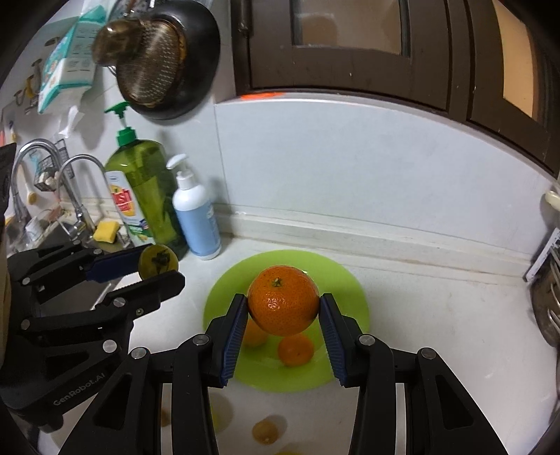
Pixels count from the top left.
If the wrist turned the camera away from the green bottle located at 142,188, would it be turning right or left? right
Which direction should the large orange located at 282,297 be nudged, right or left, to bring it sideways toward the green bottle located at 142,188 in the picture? left
